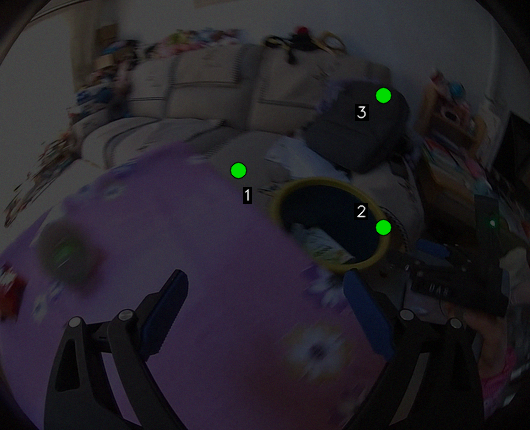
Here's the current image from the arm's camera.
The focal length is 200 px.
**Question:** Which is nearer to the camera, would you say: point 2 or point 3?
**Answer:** point 2

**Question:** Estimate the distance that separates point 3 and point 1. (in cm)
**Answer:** 67.0 cm

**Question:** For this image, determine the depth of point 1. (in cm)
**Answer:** 78.5 cm

